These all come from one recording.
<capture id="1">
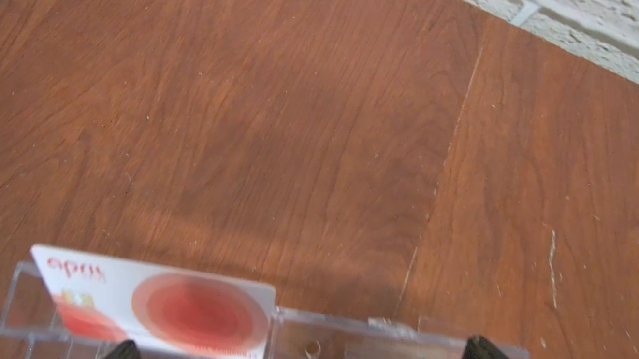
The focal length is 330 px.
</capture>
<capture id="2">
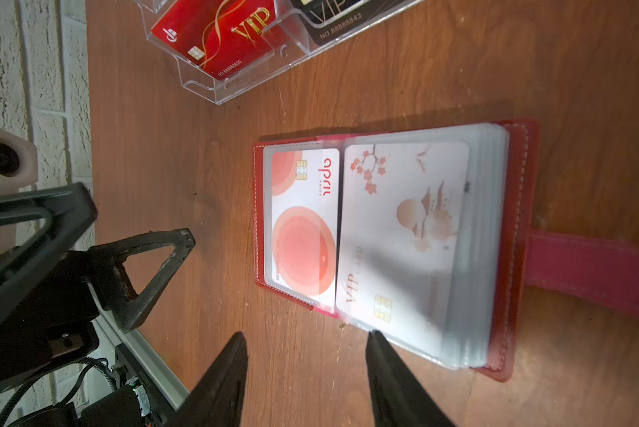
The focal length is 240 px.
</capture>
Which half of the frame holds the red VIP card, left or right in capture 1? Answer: Left.
